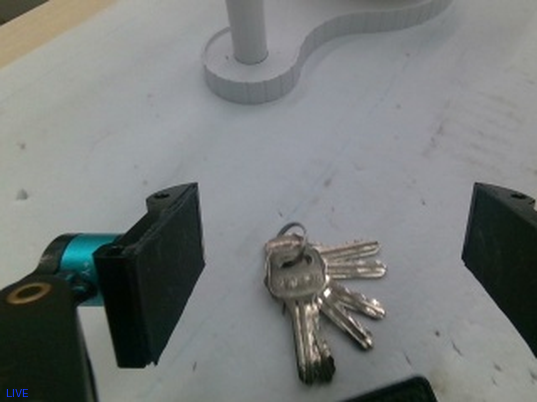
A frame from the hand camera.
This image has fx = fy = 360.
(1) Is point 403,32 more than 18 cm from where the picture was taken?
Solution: Yep.
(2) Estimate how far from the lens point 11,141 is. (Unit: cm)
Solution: Estimated at 20.6 cm.
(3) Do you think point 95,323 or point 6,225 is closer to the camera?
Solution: Point 95,323 is nearer the lens.
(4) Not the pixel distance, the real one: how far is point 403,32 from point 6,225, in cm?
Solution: The distance is about 26.4 cm.
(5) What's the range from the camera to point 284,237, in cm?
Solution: 16.7 cm or so.
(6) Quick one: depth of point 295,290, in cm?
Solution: Somewhere near 15.2 cm.
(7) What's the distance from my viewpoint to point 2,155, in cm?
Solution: Looks like 20.1 cm.
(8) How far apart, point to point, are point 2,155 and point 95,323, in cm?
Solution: 11.8 cm or so.
